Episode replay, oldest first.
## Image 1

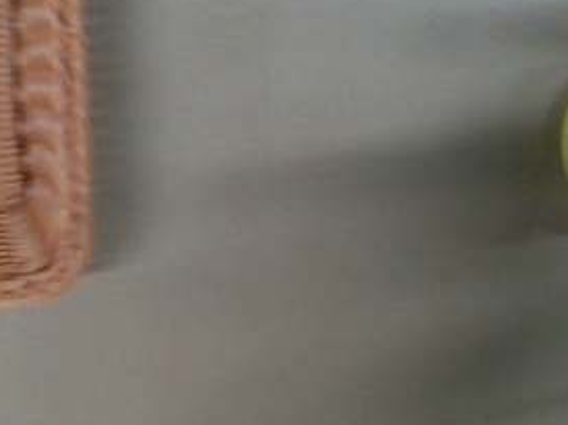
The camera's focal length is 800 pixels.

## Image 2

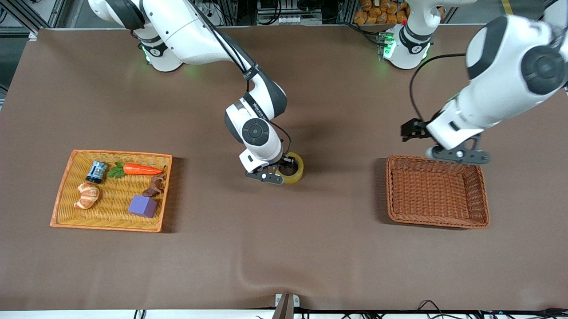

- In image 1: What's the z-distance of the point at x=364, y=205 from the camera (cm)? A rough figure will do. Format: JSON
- {"result_cm": 51}
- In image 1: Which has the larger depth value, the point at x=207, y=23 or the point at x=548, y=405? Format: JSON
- {"result": "point at x=548, y=405"}
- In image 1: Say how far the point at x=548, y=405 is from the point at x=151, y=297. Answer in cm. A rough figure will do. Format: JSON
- {"result_cm": 28}
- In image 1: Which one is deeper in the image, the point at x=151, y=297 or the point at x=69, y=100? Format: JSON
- {"result": "point at x=151, y=297"}
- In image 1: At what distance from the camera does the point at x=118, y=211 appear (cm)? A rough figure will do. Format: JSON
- {"result_cm": 47}
